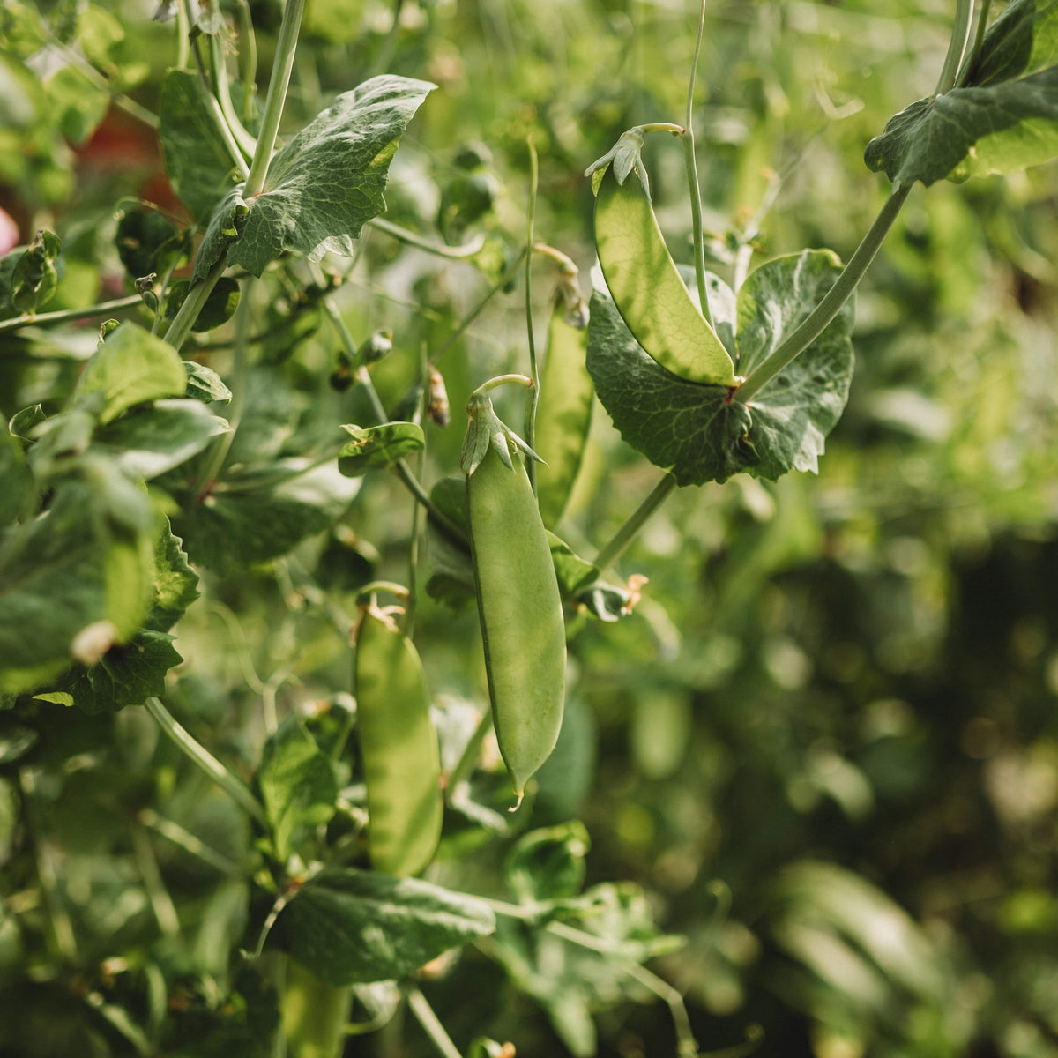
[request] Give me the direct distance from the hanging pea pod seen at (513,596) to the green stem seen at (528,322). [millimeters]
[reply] Around 52 mm.
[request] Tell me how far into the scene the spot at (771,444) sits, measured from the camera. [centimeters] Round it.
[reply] Around 25 cm.
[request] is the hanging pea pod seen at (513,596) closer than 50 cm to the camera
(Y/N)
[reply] Y.
